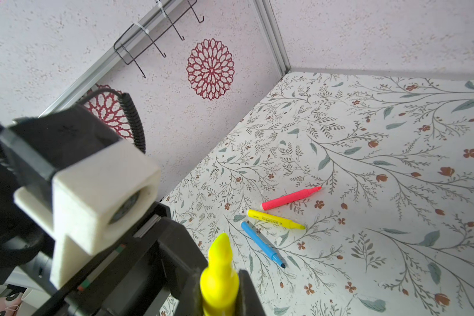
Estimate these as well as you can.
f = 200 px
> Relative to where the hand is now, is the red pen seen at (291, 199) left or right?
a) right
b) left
a)
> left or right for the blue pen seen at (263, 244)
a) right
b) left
a)
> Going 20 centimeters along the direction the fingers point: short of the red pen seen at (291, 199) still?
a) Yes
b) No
a)
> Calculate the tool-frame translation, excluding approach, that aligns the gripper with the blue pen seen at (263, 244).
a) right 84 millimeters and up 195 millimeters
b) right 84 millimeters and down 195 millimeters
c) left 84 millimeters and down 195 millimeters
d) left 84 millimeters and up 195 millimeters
b)
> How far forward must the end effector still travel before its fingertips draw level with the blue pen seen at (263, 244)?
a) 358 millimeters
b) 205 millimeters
b)
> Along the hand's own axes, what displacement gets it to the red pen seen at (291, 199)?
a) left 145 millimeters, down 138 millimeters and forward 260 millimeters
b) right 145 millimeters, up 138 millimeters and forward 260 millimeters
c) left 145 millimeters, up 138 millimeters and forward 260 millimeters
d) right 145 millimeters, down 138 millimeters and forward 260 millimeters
d)
